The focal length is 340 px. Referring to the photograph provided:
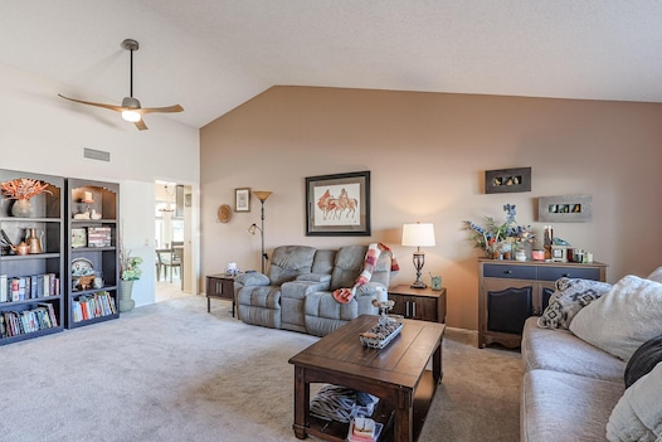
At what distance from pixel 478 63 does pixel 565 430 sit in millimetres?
2876

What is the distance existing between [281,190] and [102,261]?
8.86 ft

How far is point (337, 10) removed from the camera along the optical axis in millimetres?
2736

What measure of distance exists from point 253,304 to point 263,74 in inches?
122

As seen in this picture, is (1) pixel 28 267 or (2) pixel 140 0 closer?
(2) pixel 140 0

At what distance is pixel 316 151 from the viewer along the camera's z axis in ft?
16.3

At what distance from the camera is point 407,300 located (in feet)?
12.0

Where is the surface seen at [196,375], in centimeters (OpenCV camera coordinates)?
(-108, 125, 269)

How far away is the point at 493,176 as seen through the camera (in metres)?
3.84

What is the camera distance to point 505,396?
2413mm

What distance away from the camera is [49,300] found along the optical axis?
3942mm

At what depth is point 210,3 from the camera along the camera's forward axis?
307cm

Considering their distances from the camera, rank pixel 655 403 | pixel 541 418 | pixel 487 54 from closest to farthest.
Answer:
pixel 655 403, pixel 541 418, pixel 487 54

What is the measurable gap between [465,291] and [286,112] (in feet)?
11.5

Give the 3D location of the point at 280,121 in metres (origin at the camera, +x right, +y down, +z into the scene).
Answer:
(-0.79, -1.50, 5.26)

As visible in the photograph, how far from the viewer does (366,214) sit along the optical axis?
4.54 meters

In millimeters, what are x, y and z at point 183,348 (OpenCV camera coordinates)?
(-1478, 1269, 3337)

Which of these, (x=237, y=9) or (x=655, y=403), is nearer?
(x=655, y=403)

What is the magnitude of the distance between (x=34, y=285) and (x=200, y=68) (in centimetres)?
327

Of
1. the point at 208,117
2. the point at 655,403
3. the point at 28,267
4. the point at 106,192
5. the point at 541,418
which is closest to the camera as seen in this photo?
the point at 655,403

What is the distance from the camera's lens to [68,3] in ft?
10.3

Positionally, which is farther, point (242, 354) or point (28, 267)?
point (28, 267)

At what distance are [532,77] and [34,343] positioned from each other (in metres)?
5.55
